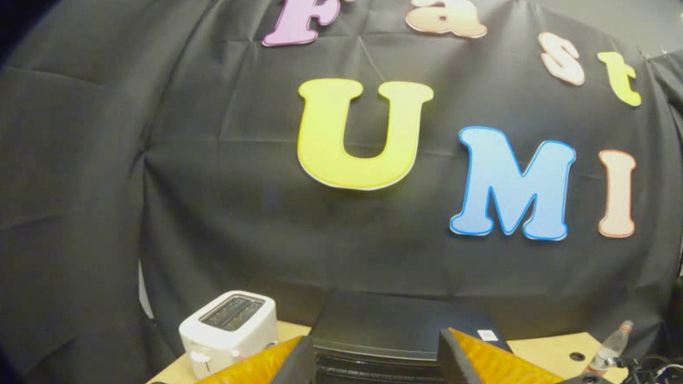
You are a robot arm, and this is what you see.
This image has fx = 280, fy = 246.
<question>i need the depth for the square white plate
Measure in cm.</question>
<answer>not found</answer>
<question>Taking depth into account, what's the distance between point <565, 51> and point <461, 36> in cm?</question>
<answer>39.9</answer>
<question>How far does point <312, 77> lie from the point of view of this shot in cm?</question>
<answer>71.3</answer>
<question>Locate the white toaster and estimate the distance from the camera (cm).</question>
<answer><228, 329>, 41.5 cm</answer>
